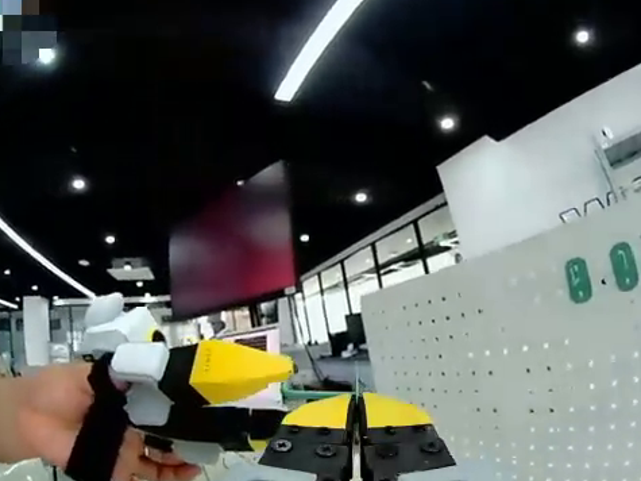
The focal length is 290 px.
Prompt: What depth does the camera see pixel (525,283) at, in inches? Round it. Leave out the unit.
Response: 9

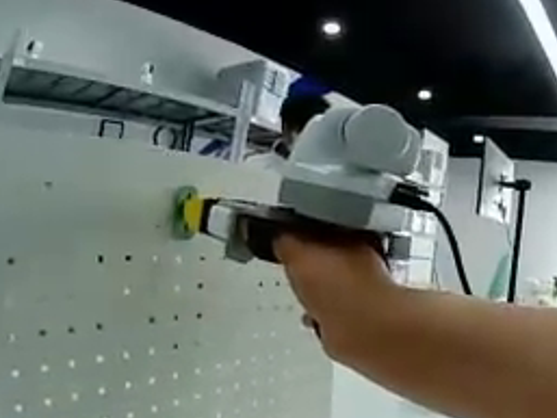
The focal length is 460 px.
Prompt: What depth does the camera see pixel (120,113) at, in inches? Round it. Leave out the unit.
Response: 112

